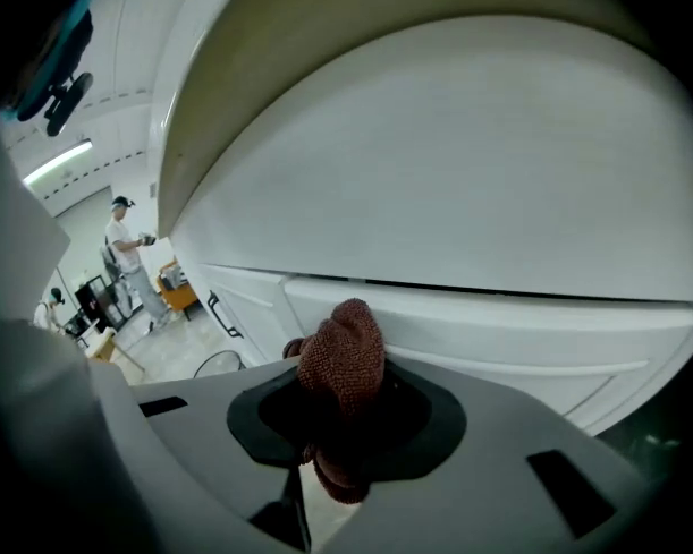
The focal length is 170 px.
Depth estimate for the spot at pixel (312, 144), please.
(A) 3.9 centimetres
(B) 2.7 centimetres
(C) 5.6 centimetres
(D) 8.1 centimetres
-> C
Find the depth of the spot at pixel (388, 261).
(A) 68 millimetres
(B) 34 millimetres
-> A
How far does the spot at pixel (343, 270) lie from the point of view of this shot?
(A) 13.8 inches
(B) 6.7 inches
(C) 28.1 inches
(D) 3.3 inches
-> D
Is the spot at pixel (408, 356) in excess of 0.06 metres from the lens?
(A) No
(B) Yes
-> B
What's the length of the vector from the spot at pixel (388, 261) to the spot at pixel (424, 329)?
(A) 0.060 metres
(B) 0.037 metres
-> B
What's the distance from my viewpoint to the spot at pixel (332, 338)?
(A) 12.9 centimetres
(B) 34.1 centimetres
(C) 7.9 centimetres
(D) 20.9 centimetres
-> C
